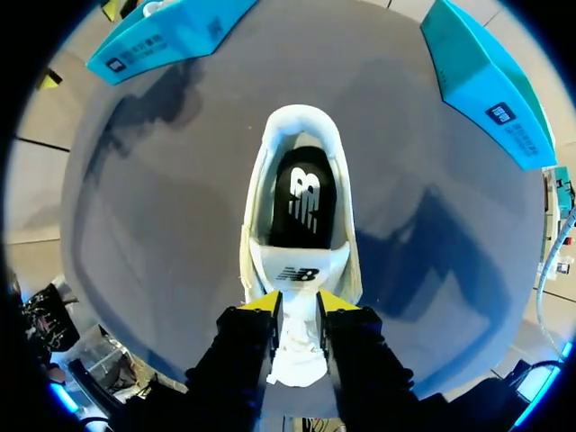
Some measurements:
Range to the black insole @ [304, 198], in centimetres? 17.2cm from the camera.
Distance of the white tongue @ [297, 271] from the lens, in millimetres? 118mm, roughly.
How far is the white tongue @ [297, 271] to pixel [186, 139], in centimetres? approx 23.3cm
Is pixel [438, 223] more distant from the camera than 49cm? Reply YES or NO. NO.
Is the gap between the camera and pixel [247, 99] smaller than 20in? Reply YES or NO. YES.
